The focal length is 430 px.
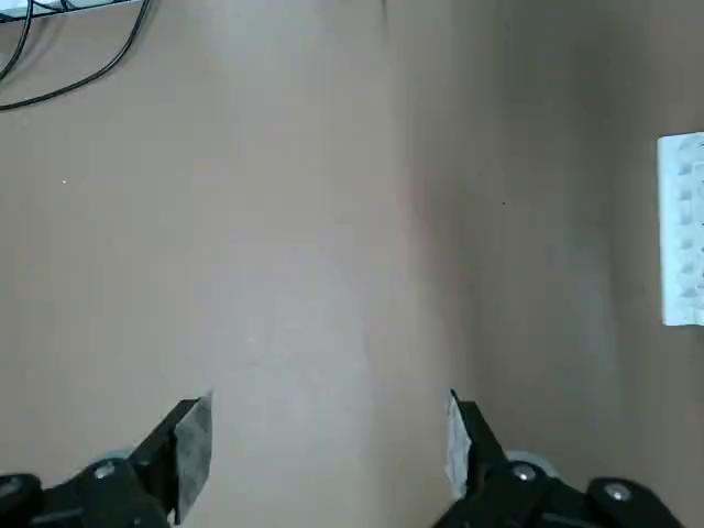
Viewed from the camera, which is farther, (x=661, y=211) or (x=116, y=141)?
(x=116, y=141)

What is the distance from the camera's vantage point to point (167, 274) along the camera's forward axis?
535 mm

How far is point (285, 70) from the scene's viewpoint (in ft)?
1.647

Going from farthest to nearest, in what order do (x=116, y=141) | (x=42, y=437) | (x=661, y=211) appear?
(x=42, y=437), (x=116, y=141), (x=661, y=211)

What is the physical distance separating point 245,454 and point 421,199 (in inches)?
15.53

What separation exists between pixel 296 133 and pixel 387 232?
16.1 cm

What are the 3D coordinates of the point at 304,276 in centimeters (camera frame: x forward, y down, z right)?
(52.4, 0.8, -6.1)

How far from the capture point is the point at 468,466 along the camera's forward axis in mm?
116

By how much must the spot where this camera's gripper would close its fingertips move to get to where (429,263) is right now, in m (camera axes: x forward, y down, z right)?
(0.357, -0.058, 0.099)

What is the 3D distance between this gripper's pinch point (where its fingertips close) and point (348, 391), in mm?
391

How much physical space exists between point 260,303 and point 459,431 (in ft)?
1.406

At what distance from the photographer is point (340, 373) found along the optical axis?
533mm

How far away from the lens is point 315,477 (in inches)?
21.58

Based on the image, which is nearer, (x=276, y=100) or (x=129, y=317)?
(x=276, y=100)

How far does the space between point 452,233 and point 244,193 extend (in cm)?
25.5

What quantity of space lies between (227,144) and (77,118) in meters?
0.192

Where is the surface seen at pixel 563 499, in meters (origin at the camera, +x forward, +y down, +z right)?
(0.093, 0.051, 0.046)

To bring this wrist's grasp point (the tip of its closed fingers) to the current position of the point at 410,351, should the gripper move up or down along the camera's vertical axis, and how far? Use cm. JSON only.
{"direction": "down", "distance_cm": 4.9}

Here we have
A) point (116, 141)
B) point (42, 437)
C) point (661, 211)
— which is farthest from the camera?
point (42, 437)

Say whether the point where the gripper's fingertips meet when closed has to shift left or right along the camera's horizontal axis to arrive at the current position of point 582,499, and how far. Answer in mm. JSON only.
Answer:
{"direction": "right", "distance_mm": 59}

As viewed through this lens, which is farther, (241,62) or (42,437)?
(42,437)

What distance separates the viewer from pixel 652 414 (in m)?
0.512

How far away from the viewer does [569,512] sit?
90 mm

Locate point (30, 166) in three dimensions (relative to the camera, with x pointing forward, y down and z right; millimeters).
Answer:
(532, -130, -407)

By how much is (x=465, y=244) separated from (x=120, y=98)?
1.494 ft

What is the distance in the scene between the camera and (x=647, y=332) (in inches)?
19.84

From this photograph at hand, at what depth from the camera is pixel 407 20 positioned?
1.602 feet
